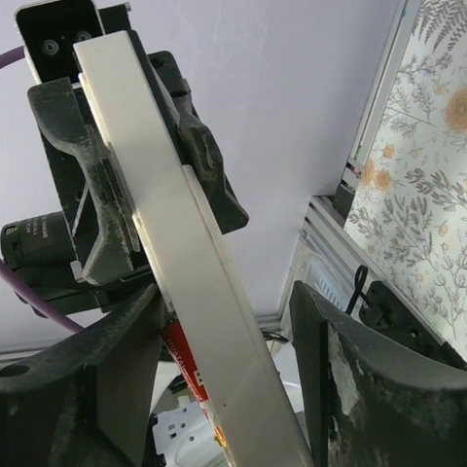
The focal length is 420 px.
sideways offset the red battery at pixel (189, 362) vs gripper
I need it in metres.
Best guess: 0.012 metres left.
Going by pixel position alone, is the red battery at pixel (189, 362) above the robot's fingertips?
No.
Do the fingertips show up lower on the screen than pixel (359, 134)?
Yes.
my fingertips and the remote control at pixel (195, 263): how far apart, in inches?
My estimate: 1.2 inches.
